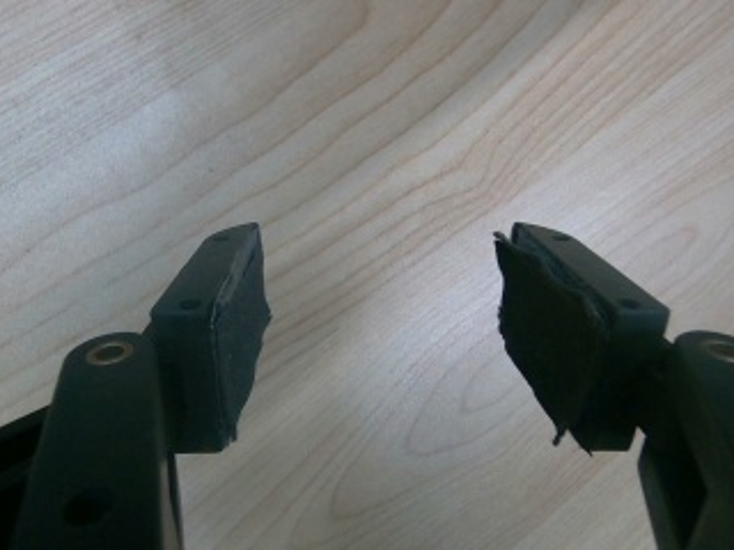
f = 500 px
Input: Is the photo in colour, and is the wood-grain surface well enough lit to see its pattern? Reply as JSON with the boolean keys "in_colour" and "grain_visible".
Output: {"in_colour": true, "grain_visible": true}
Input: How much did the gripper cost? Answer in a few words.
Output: Can't tell from the photo.
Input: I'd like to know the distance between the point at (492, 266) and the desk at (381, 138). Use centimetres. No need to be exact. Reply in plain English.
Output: 5 cm or so.
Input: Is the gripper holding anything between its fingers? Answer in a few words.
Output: No, it's empty.
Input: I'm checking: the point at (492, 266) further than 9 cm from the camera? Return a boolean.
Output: True
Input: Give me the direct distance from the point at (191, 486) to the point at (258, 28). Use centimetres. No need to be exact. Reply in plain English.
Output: Roughly 14 cm.
